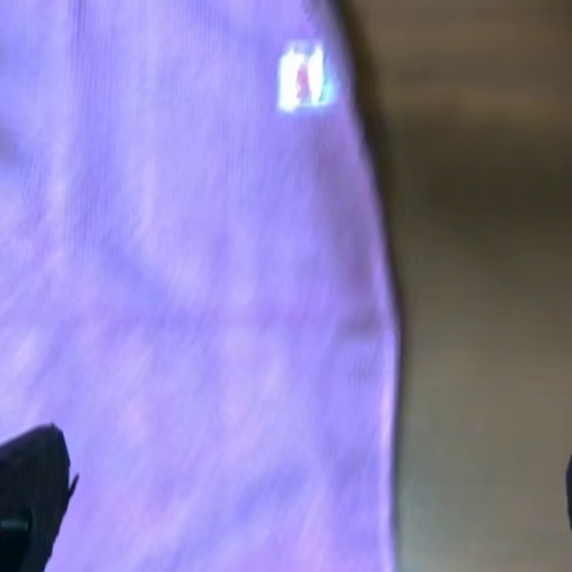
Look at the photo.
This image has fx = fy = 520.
- distance, fingertips to the small white tag: 170 mm
